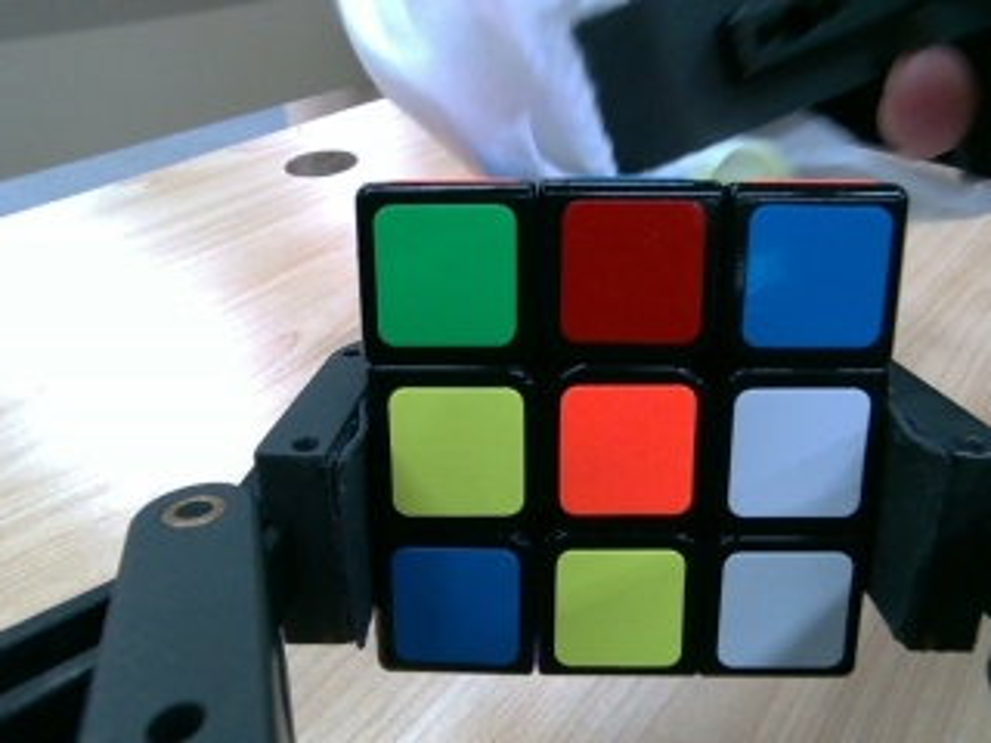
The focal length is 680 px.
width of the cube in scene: 6.1 centimetres
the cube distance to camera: 8.1 centimetres
